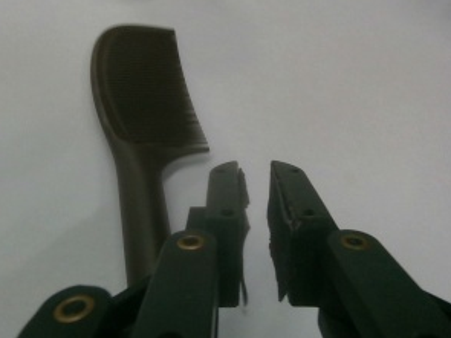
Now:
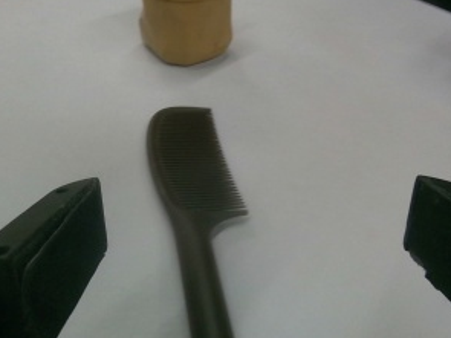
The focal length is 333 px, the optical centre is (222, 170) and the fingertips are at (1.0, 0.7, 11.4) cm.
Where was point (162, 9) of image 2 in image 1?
out of view
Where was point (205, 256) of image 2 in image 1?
[152, 197]
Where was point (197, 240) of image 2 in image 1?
[144, 179]
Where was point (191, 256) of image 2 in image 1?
[135, 196]
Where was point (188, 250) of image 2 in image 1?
[132, 189]
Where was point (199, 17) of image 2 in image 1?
out of view
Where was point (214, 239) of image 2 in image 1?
[167, 179]
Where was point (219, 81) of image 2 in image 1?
out of view
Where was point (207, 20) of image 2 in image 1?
out of view
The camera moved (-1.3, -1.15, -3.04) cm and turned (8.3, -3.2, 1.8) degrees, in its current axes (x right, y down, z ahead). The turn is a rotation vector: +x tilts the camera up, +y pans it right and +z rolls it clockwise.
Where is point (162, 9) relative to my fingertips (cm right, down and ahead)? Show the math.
Match in image 1: out of view, so can't triangulate
Depth ≈ 26.0 cm
Right of the camera = (x - centre x) · depth / focal length = (162 - 222) · 26.0 / 333 = -4.7 cm
Down from the camera = (y - centre y) · depth / focal length = (9 - 170) · 26.0 / 333 = -12.6 cm
Offset = (right, down, depth) - fingertips = (-4.7, -12.6, 26.0) - (1.0, 0.7, 11.4) = (-5.7, -13.3, 14.6) cm
If I closed now, would that point be between the fingertips? no
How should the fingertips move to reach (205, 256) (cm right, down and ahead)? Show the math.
Match in image 1: (152, 197)
Lens distortion: small
Without the rotation = (152, 197) rotated by (-8.3, 3.2, -1.8) degrees = (172, 248)
Shift in x = 172 - 205 = -33 px
Pixels from centre = 172 - 222 = -50 px
Depth = (focal length · move right - pixels from centre · move ahead) / shift = (333 · (-1.3) - (-50) · (-3.04)) / (-33) = (-432.9 - 152) / (-33) = -584.9 / (-33) = 17.7 cm
Right of the camera = (x - centre x) · depth / focal length = (205 - 222) · 17.7 / 333 = -0.9 cm
Down from the camera = (y - centre y) · depth / focal length = (256 - 170) · 17.7 / 333 = 4.6 cm
Offset = (right, down, depth) - fingertips = (-0.9, 4.6, 17.7) - (1.0, 0.7, 11.4) = (-1.9, 3.9, 6.3) cm
If I closed now, would that point be between the fingertips? no
